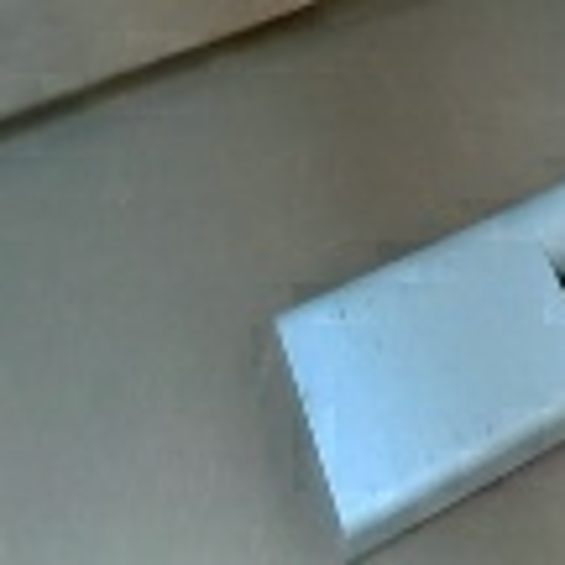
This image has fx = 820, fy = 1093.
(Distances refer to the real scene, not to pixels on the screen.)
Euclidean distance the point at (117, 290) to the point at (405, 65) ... 111 millimeters.
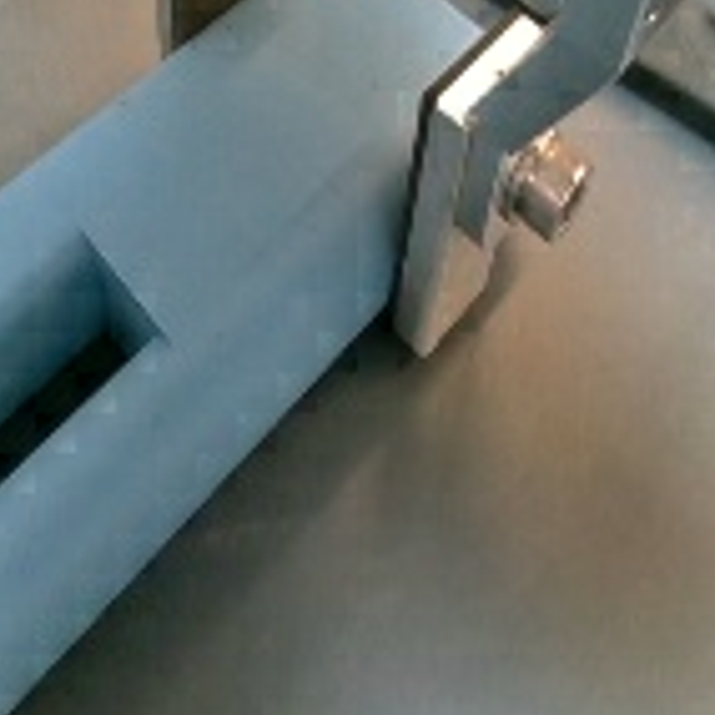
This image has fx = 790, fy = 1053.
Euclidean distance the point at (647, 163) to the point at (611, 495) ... 61 millimeters.
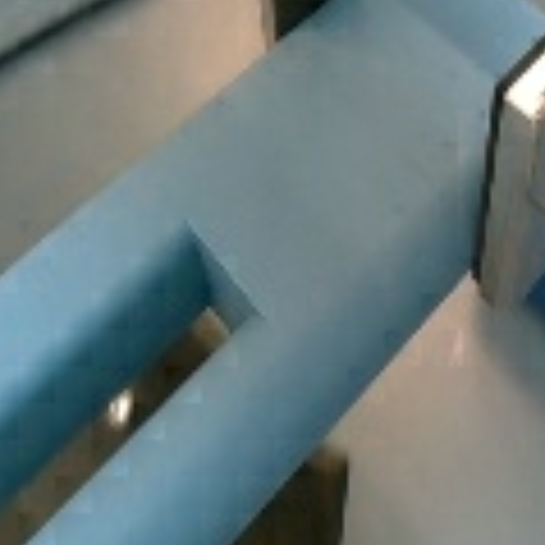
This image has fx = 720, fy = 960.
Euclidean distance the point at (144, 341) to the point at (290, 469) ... 32 millimeters.
